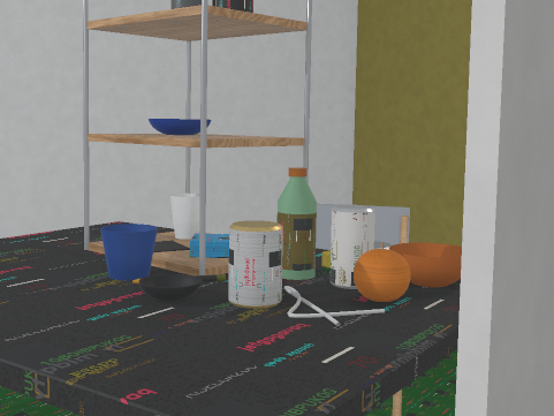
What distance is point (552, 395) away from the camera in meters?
0.594

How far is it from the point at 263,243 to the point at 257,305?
0.277 ft

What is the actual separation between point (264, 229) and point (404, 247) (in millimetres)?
327

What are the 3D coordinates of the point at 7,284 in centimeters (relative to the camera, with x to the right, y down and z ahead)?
(-40.6, 11.4, 107.7)

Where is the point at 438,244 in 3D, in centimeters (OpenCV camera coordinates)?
(26.8, 6.1, 118.9)

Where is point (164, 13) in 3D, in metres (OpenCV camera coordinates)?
(-0.185, -0.319, 1.156)

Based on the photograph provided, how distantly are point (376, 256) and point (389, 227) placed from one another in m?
1.784

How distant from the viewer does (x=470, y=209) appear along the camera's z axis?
43.9 centimetres

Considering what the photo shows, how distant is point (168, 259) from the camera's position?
1.213m

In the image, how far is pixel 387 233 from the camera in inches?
108.51

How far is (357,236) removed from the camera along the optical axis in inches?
42.28

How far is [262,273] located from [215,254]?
292 millimetres

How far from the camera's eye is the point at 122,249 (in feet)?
3.611

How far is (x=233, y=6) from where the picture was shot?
4.045ft

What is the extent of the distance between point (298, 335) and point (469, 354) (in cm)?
41.6

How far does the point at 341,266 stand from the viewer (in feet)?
3.560

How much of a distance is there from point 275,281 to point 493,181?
569mm

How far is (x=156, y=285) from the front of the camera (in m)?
1.034
